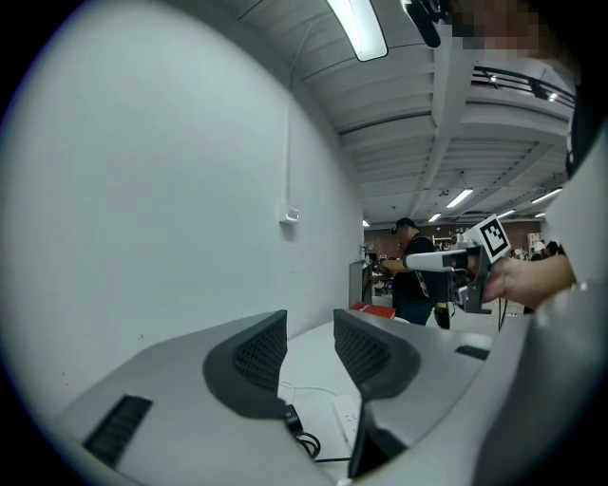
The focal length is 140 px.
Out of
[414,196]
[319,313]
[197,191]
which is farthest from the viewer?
[414,196]

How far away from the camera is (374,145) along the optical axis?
1.726 metres

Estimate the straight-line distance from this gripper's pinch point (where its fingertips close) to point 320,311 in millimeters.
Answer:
877

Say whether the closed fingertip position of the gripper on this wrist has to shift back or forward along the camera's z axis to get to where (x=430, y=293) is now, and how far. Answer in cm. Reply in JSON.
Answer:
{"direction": "forward", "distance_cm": 10.3}

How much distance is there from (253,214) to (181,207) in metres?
0.232

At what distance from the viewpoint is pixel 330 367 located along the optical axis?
41.2 cm

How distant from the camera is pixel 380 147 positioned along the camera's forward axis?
68.56 inches

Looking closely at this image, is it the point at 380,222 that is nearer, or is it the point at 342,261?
the point at 342,261

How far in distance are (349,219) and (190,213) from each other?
1494 mm

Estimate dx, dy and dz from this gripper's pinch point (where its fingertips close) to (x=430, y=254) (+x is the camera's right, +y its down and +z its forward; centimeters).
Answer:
(18.9, -3.4, 7.5)

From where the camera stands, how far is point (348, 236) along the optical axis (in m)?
1.497

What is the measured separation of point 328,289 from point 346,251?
21.01 inches

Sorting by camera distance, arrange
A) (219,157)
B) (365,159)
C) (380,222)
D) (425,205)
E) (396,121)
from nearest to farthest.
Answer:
(219,157)
(396,121)
(365,159)
(425,205)
(380,222)

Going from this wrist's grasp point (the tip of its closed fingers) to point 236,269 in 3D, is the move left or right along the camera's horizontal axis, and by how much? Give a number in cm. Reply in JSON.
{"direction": "left", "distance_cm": 22.8}

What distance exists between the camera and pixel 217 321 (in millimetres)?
344

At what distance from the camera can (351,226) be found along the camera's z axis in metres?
1.621

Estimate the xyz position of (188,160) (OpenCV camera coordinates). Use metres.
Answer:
(-0.316, -0.220, 0.288)

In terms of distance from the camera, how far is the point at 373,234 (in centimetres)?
531.4

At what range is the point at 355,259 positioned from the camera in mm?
1751

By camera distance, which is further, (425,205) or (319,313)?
(425,205)

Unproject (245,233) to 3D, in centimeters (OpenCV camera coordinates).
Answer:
(-20.3, -2.9, 45.5)

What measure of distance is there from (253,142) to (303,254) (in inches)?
22.27

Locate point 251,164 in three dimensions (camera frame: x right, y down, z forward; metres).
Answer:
(-0.204, -0.289, 0.472)

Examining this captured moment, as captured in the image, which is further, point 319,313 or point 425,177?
point 425,177

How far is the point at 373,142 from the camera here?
1.382m

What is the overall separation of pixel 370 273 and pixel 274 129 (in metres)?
1.989

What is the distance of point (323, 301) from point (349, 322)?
92.3cm
